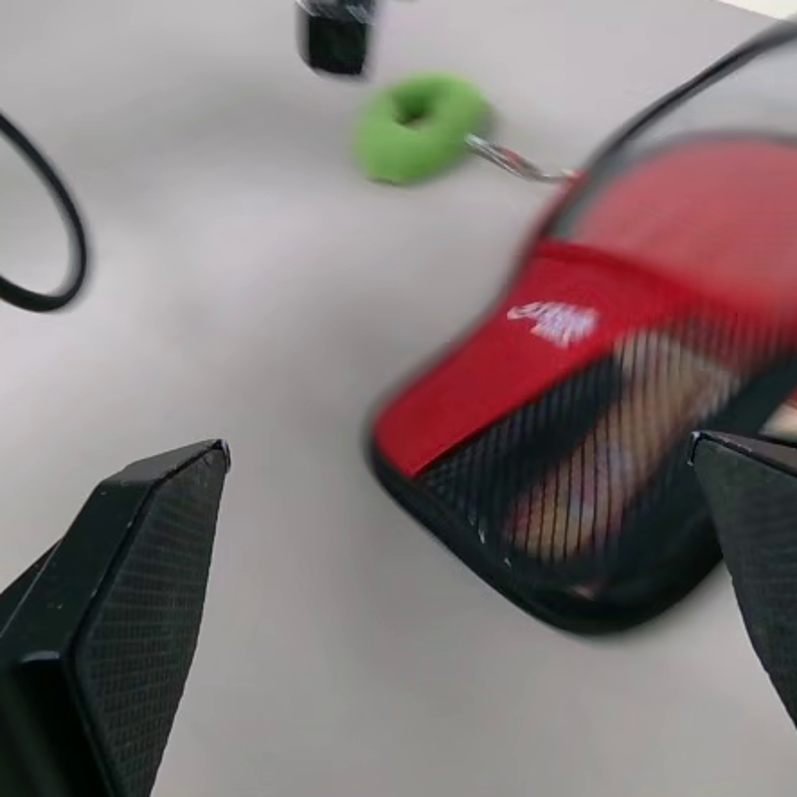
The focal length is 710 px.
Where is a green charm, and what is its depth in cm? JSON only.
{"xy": [421, 126], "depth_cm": 35.3}
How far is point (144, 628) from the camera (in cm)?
7.2
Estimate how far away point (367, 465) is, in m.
0.268
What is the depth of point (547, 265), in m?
0.294
